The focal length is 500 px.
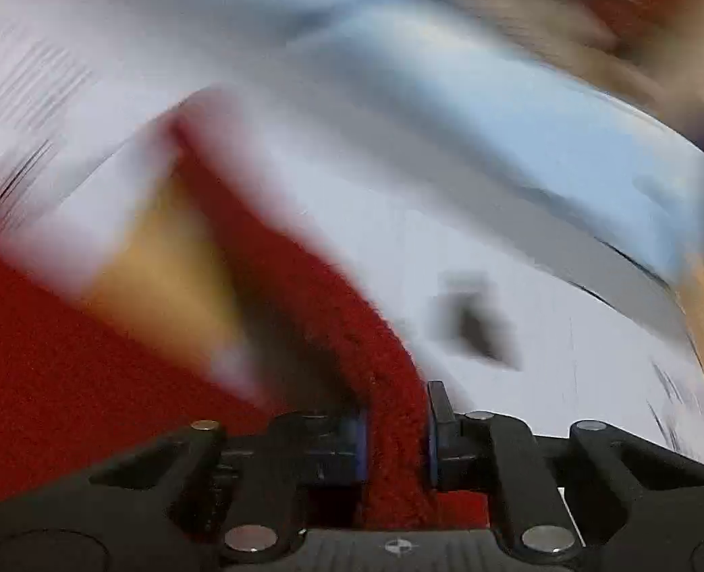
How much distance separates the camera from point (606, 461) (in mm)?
73

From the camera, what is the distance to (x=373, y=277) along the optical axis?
281mm

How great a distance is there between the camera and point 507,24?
0.898m

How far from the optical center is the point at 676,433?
15.30 inches

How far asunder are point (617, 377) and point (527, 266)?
125mm

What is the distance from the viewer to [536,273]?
39.0 cm

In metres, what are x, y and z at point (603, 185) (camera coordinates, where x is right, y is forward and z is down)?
(0.285, 0.518, -0.115)

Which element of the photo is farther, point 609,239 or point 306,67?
point 609,239

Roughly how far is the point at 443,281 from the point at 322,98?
164 millimetres

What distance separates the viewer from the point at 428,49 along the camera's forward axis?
433 mm

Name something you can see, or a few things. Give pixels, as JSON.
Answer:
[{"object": "sweater", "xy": [1, 361]}]

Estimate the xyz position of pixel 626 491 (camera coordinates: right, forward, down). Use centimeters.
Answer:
(4.0, 6.3, 3.1)

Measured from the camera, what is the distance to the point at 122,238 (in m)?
0.179

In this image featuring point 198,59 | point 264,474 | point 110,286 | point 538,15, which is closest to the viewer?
point 264,474

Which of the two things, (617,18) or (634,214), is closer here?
(634,214)

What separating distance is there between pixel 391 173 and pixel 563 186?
23.9cm

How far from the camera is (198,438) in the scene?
0.087 m

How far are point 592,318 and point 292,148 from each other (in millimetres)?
292
